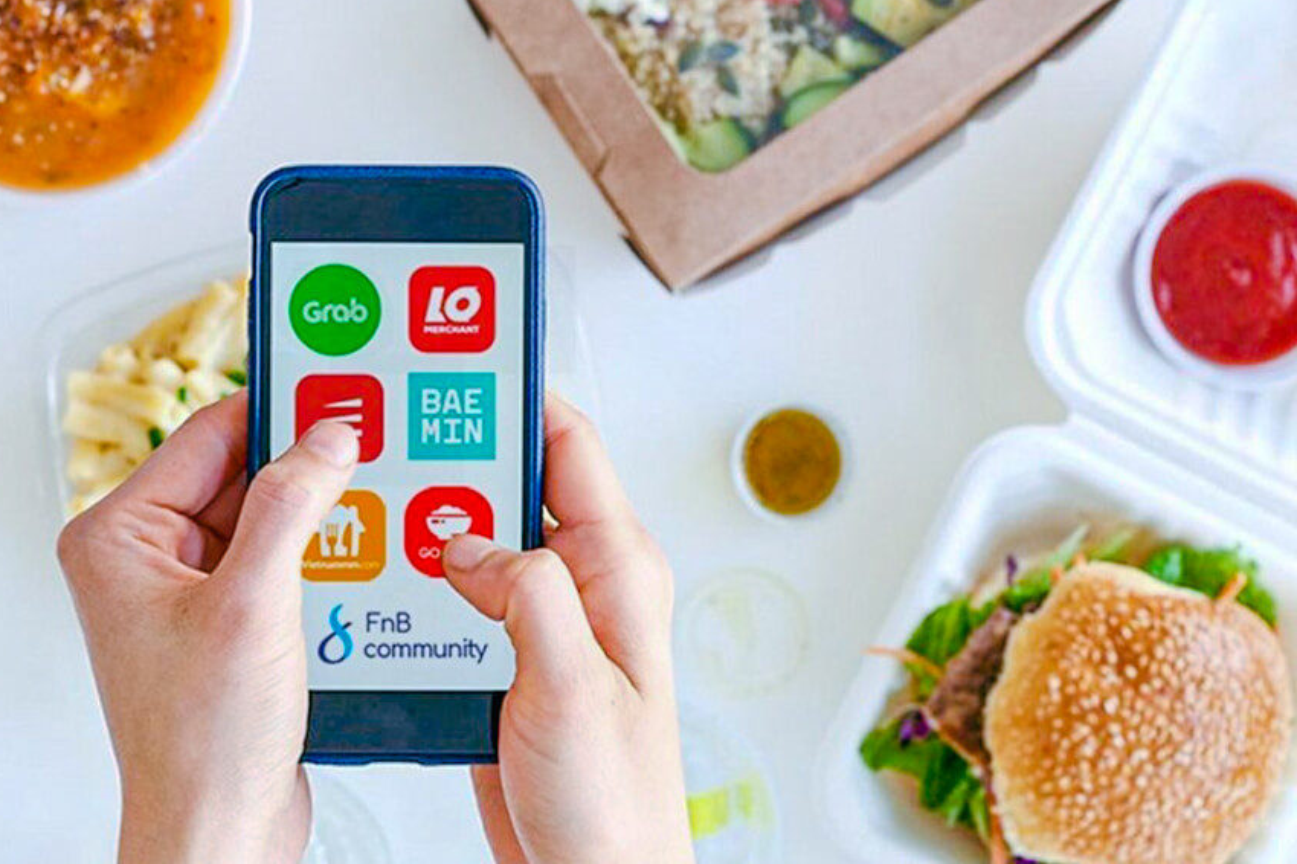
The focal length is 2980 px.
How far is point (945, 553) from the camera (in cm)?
91.6
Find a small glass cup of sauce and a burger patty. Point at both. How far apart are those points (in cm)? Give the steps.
Small glass cup of sauce: pixel (788, 463), depth ≈ 94.4 cm
Burger patty: pixel (969, 689), depth ≈ 93.9 cm
Offset across the image ≈ 9.1 cm
Depth offset = 94.4 - 93.9 = 0.5 cm
Straight-line distance = √(offset across the image² + depth offset²) = √(9.1² + 0.5²) = 9.1 cm
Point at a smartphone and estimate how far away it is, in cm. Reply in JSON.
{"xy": [424, 425], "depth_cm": 76.5}
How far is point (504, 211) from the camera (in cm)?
76.9
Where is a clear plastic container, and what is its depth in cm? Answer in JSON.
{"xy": [217, 263], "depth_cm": 92.5}
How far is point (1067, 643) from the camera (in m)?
0.919
